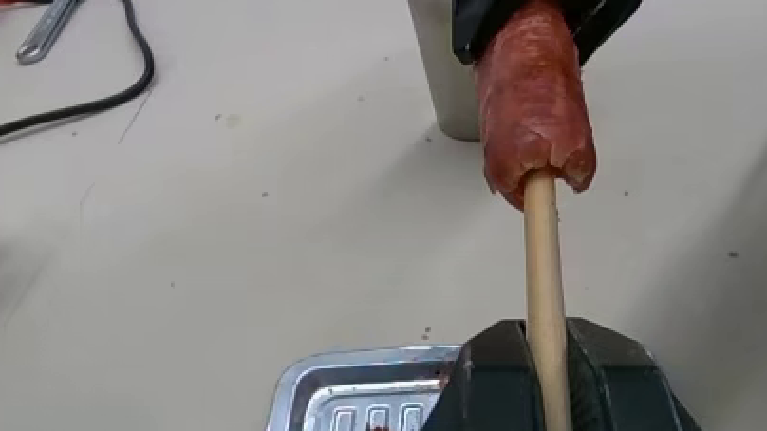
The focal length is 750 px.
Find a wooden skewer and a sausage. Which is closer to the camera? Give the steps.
Wooden skewer: at (547, 300), depth ≈ 9.2 cm
Sausage: at (530, 78), depth ≈ 12.8 cm
Comparison: 9.2 < 12.8
Closer to the camera: wooden skewer
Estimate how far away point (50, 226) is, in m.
0.375
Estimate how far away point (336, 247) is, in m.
0.338
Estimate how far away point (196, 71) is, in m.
0.480
